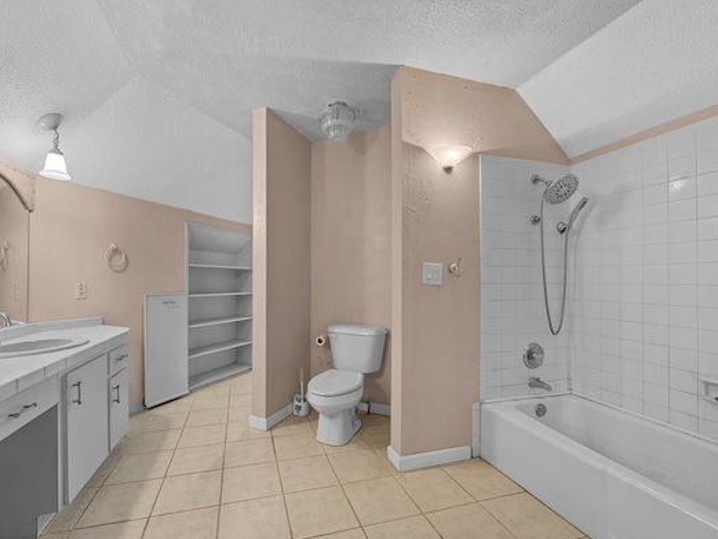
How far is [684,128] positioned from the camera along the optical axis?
1719 mm

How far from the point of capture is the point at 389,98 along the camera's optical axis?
7.39ft

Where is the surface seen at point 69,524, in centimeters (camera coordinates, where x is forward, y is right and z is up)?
(138, -129, -113)

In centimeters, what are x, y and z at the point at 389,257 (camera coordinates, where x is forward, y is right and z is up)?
(261, 24, 10)

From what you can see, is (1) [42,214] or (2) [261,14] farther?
(1) [42,214]

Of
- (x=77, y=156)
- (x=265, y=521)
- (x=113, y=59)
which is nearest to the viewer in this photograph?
(x=265, y=521)

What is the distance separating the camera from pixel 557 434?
5.28 ft

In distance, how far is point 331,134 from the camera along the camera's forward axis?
2377mm

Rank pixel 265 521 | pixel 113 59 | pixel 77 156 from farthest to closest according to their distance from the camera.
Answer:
pixel 77 156, pixel 113 59, pixel 265 521

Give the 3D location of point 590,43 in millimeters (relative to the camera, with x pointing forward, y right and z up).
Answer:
(1709, 1169, 1144)

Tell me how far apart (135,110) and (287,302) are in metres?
1.67

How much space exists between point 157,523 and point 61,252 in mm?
1855

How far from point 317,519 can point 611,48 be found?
105 inches

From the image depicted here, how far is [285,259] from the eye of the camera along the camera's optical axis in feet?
8.22

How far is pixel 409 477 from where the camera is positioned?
5.80ft

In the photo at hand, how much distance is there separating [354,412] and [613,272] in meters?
1.96

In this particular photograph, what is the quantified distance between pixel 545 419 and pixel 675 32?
6.84 ft

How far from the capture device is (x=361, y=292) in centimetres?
268

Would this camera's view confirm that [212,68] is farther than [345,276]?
No

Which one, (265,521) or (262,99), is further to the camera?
(262,99)

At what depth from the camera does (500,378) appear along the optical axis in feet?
6.67

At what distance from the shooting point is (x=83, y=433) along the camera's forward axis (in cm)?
154

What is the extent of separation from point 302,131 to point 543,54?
171cm
